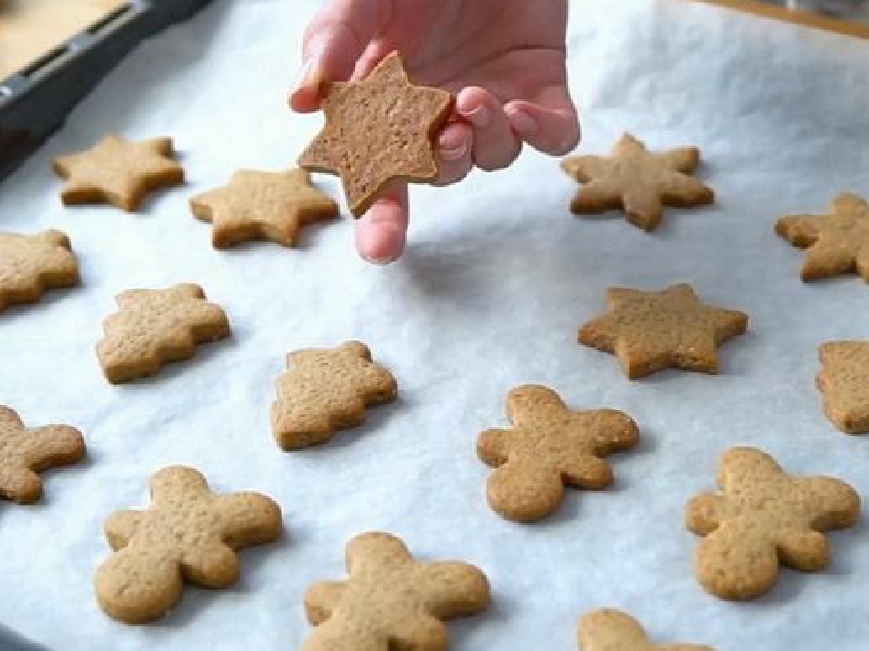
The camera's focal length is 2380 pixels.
Along the viewing direction, how far away is the golden brown cookie at column 179, row 544? Round it.
=> 70 cm or so.
Is it more than 40 cm from the camera to the star-shaped cookie at column 864, row 241? True or false?
=> True.
Please estimate how far the star-shaped cookie at column 864, row 241 lies from the spot at pixel column 14, row 301. Round it.
=> ~29 cm
Find the distance between the spot at pixel column 557, row 490 and the golden brown cookie at column 179, row 544. Round it.
=> Straight line: 11 cm.
Depth reading at the spot at pixel column 557, row 490? Round it.
=> Maybe 72 cm.
Say how far the spot at pixel column 130, row 98 is from the spot at pixel column 725, row 271. Round it.
=> 25 cm or so.
Camera-to-spot at pixel column 130, row 98 range? Round it.
=> 92 cm from the camera.
